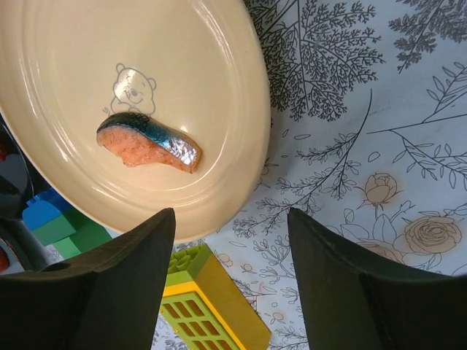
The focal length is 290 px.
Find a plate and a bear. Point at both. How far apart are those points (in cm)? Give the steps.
Plate: pixel (180, 62), depth ≈ 16.3 cm
Bear: pixel (133, 89), depth ≈ 18.6 cm
Difference across the image ≈ 3.6 cm
Depth difference = 18.6 - 16.3 = 2.3 cm
Straight-line distance = √(difference across the image² + depth difference²) = √(3.6² + 2.3²) = 4.3 cm
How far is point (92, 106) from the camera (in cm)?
20.5
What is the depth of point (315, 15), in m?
0.13
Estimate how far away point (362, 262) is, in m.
0.08
